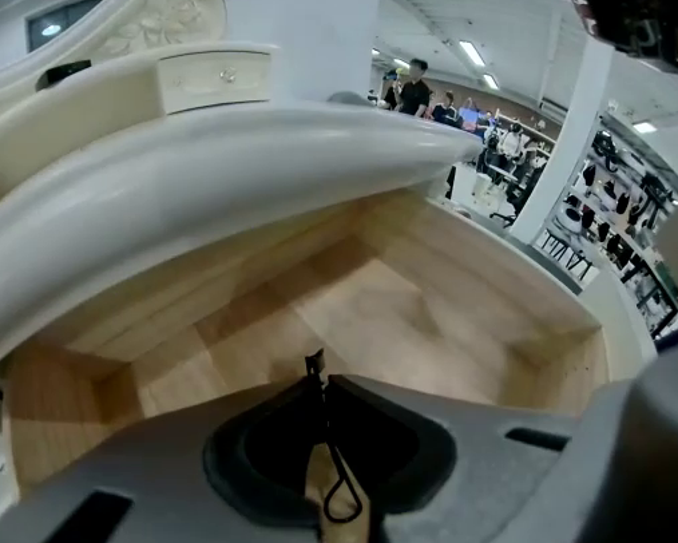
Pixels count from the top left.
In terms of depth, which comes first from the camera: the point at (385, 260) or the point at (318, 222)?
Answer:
the point at (318, 222)
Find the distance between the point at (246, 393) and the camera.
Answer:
8.1 centimetres
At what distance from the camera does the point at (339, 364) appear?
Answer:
14.1 centimetres
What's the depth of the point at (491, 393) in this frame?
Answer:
13.6 centimetres
